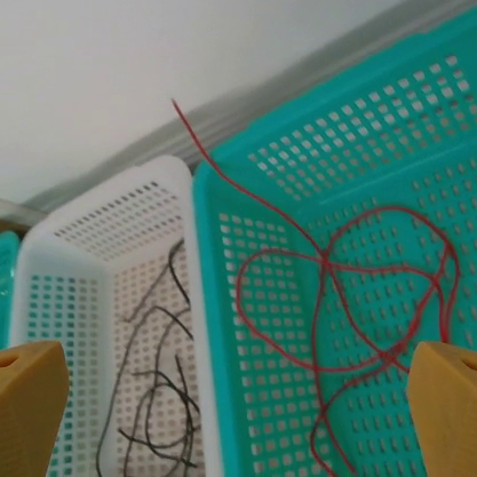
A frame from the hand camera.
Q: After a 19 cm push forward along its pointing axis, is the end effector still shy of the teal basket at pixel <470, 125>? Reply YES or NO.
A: YES
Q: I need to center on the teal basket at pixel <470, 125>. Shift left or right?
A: Right
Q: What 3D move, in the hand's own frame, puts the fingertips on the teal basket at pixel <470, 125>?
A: Right by 17.4 cm, down by 2.9 cm, forward by 26.1 cm
